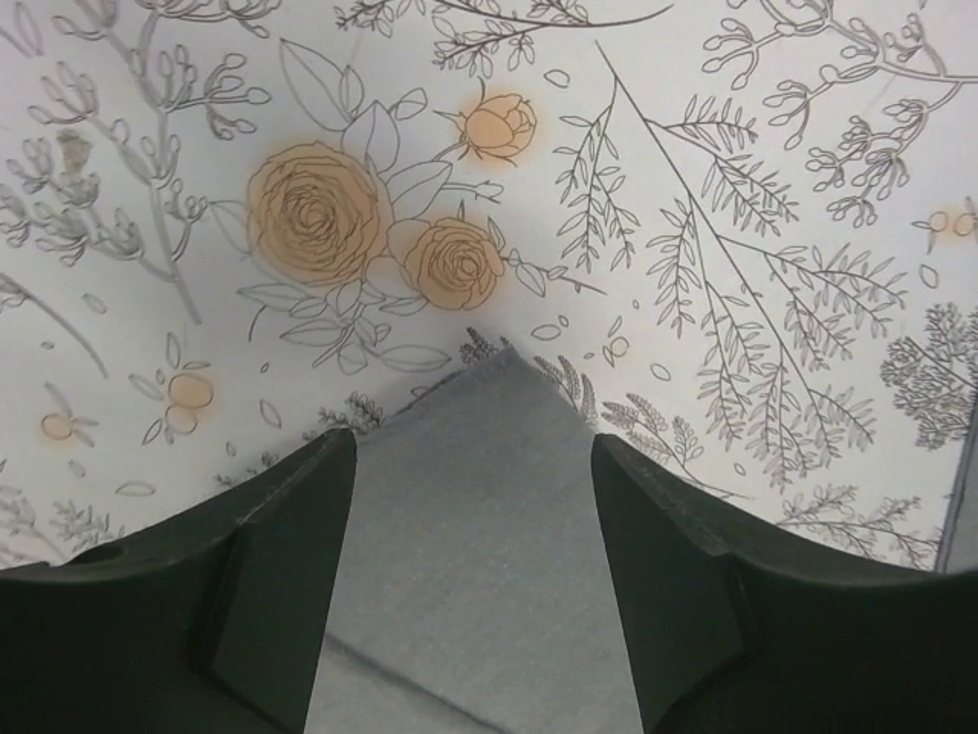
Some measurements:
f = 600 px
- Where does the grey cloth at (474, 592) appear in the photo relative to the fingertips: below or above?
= below
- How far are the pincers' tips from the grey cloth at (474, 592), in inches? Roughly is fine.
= 3
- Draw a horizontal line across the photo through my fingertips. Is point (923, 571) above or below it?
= below
